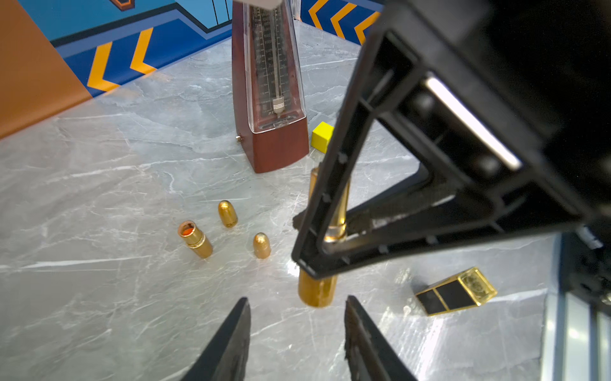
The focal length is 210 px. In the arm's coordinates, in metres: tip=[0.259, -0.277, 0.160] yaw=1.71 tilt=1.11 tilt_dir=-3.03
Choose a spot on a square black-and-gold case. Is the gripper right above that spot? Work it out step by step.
Square black-and-gold case: at (456, 291)
Going straight down, the gripper lands at: (299, 307)
Error right in the image ~ 0.140 m
Error up in the image ~ 0.025 m
Image right, in the arm's axes = (cos(yaw), sin(yaw)) = (cos(1.71), sin(1.71)) = (-0.139, 0.990)
Image up, in the arm's axes = (-sin(yaw), cos(yaw)) = (-0.990, -0.139)
Move = error right * image right + error up * image up = 0.140 * (-0.139, 0.990) + 0.025 * (-0.990, -0.139) = (-0.044, 0.135) m
New position = tip + move = (0.259, -0.277) + (-0.044, 0.135) = (0.215, -0.142) m
Length of the move = sqrt((-0.044)**2 + 0.135**2) = 0.142 m
Lined up (within 0.02 m)? 0.142 >= 0.02, so no
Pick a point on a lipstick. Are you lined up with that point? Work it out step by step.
Lipstick: at (318, 290)
Going straight down, the gripper lands at: (299, 307)
Error right in the image ~ 0.008 m
Error up in the image ~ 0.005 m
Image right, in the arm's axes = (cos(yaw), sin(yaw)) = (cos(1.71), sin(1.71)) = (-0.139, 0.990)
Image up, in the arm's axes = (-sin(yaw), cos(yaw)) = (-0.990, -0.139)
Move = error right * image right + error up * image up = 0.008 * (-0.139, 0.990) + 0.005 * (-0.990, -0.139) = (-0.006, 0.007) m
New position = tip + move = (0.259, -0.277) + (-0.006, 0.007) = (0.253, -0.270) m
Length of the move = sqrt((-0.006)**2 + 0.007**2) = 0.009 m
Lined up (within 0.02 m)? 0.009 < 0.02, so yes
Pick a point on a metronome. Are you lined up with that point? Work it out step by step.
Metronome: at (267, 99)
Going straight down, the gripper lands at: (299, 307)
Error right in the image ~ -0.036 m
Error up in the image ~ 0.215 m
Image right, in the arm's axes = (cos(yaw), sin(yaw)) = (cos(1.71), sin(1.71)) = (-0.139, 0.990)
Image up, in the arm's axes = (-sin(yaw), cos(yaw)) = (-0.990, -0.139)
Move = error right * image right + error up * image up = -0.036 * (-0.139, 0.990) + 0.215 * (-0.990, -0.139) = (-0.208, -0.066) m
New position = tip + move = (0.259, -0.277) + (-0.208, -0.066) = (0.051, -0.343) m
Length of the move = sqrt((-0.208)**2 + (-0.066)**2) = 0.218 m
Lined up (within 0.02 m)? 0.218 >= 0.02, so no
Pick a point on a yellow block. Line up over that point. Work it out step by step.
Yellow block: at (322, 136)
Going straight down, the gripper lands at: (299, 307)
Error right in the image ~ 0.041 m
Error up in the image ~ 0.233 m
Image right, in the arm's axes = (cos(yaw), sin(yaw)) = (cos(1.71), sin(1.71)) = (-0.139, 0.990)
Image up, in the arm's axes = (-sin(yaw), cos(yaw)) = (-0.990, -0.139)
Move = error right * image right + error up * image up = 0.041 * (-0.139, 0.990) + 0.233 * (-0.990, -0.139) = (-0.236, 0.008) m
New position = tip + move = (0.259, -0.277) + (-0.236, 0.008) = (0.023, -0.269) m
Length of the move = sqrt((-0.236)**2 + 0.008**2) = 0.236 m
Lined up before the move (within 0.02 m)? 0.236 >= 0.02, so no
